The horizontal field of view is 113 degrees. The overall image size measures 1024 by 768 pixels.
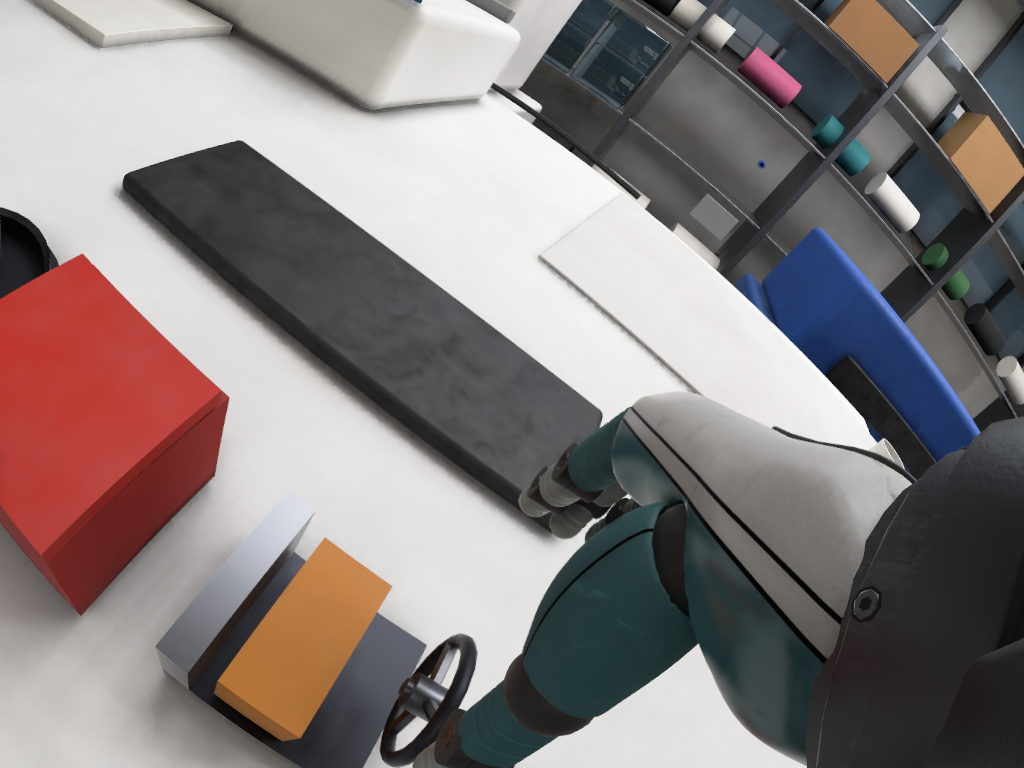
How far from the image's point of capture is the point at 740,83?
2.610 metres

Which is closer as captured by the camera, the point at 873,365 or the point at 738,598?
the point at 738,598

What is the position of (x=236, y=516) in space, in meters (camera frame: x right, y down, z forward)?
(-0.179, 0.086, 0.298)

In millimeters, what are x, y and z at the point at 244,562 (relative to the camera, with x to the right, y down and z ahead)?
(-126, 84, 213)

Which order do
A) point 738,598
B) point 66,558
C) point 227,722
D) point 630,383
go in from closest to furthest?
point 738,598, point 66,558, point 227,722, point 630,383

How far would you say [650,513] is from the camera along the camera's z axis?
0.293 feet

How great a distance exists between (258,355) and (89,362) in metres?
0.194

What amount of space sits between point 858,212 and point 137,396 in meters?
4.537

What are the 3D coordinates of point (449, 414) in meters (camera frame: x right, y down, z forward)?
(-0.053, 0.026, 0.435)

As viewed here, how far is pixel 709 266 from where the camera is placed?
4.526 ft

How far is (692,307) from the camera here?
39.97 inches

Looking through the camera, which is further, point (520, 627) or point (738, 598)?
point (520, 627)

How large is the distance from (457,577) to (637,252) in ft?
2.793

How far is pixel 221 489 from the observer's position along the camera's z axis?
0.995 ft

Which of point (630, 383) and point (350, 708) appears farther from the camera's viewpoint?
point (630, 383)

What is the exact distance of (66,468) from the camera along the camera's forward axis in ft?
0.531

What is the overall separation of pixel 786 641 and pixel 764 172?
14.102ft

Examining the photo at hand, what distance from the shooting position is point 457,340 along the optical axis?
1.654ft

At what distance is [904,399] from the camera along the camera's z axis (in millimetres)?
1609

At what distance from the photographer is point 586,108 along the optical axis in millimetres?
3700

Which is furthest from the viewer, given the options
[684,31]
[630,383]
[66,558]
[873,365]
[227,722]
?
[684,31]

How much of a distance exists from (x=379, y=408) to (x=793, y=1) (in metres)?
3.432

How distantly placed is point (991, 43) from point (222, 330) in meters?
5.084
